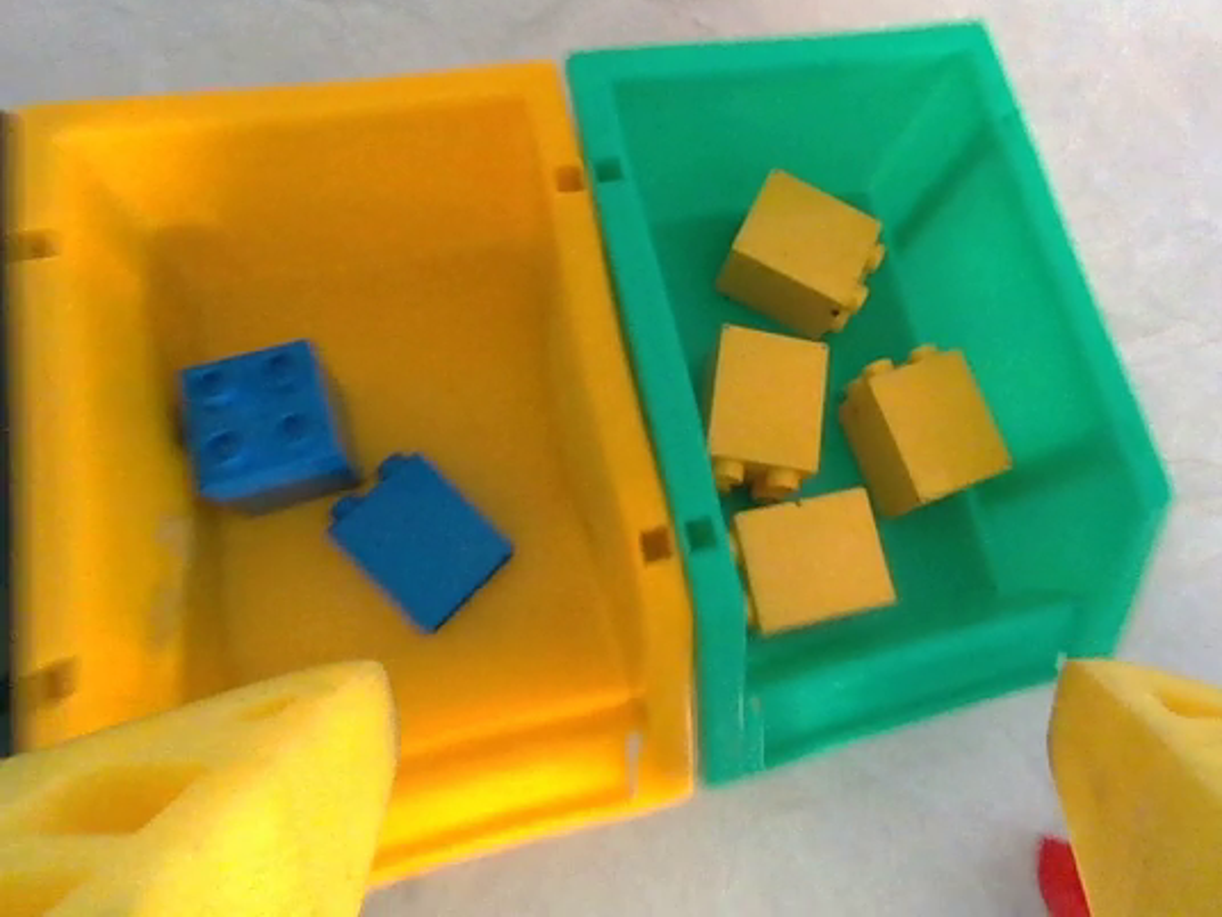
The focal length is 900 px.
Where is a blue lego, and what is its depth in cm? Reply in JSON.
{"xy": [418, 539], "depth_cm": 23.7}
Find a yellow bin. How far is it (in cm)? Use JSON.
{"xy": [397, 222], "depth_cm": 25.5}
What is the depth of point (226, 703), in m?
0.080
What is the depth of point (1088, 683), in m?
0.085
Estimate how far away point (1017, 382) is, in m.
0.254
